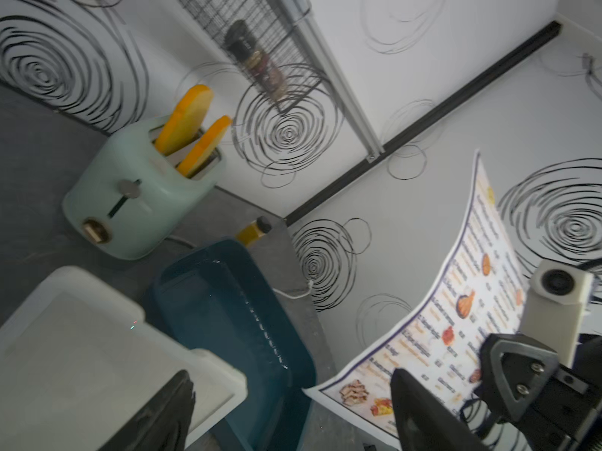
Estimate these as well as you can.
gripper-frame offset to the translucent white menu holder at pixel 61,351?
15.2 cm left, then 5.5 cm down, then 5.2 cm forward
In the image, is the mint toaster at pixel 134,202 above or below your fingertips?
above
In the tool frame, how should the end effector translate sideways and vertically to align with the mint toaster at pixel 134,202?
19.7 cm left, then 2.9 cm down
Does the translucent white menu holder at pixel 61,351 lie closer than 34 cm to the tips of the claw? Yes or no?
yes
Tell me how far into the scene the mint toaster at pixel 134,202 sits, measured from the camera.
~31.8 cm
